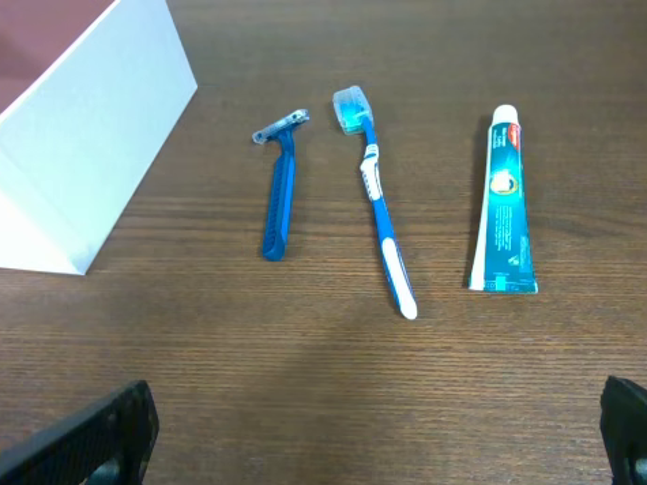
Query: Working leftmost-first in the camera view, which should be grasped before the other, the teal-and-white toothpaste tube at (503, 273) or the blue razor at (279, 131)?
(A) the blue razor
(B) the teal-and-white toothpaste tube
Result: A
Query: If a robot told to pick up whichever of the teal-and-white toothpaste tube at (503, 273) or the blue-and-white toothbrush at (352, 106) is on the left grabbed the wrong one, which did it grab?
(A) the teal-and-white toothpaste tube
(B) the blue-and-white toothbrush
Result: A
